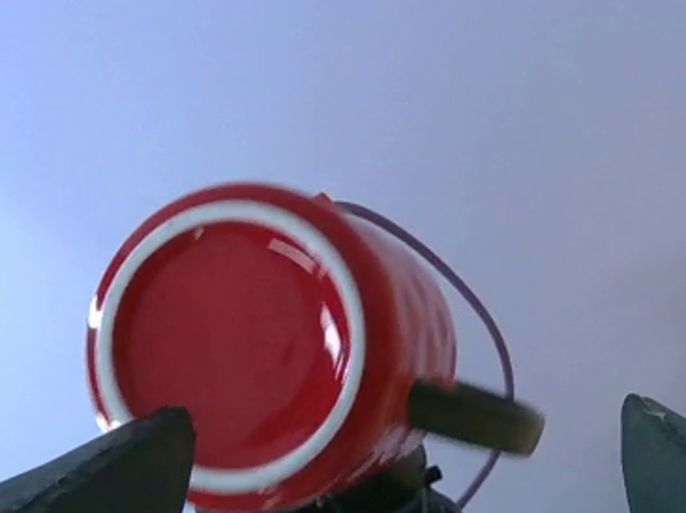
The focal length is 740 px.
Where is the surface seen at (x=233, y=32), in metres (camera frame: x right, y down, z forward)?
(-0.098, -0.203, 0.711)

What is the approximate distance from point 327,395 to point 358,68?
0.57 metres

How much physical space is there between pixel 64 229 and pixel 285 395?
61.3cm

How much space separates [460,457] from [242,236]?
0.59 m

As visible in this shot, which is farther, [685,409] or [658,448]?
[685,409]

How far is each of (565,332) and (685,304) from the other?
0.12 metres

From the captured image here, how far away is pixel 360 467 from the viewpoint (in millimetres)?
179

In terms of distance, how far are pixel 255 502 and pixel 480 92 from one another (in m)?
0.58

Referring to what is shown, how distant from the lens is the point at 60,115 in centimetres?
72.5

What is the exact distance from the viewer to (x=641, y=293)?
2.269 feet

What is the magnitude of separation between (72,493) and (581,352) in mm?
659

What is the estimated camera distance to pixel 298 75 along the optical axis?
27.94 inches

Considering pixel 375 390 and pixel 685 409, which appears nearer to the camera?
pixel 375 390

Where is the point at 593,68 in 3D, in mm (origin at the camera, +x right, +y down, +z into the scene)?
(234, -176, 685)

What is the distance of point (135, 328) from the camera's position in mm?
188

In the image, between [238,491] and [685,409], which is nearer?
[238,491]

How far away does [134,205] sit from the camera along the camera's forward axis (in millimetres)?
726

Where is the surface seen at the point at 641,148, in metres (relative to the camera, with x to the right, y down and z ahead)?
(0.283, -0.103, 0.684)

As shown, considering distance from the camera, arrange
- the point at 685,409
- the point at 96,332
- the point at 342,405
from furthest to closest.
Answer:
1. the point at 685,409
2. the point at 96,332
3. the point at 342,405

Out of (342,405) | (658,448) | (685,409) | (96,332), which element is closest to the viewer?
(658,448)

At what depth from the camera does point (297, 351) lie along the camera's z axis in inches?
6.86

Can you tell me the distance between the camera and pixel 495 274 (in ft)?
2.31

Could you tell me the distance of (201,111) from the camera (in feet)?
2.35
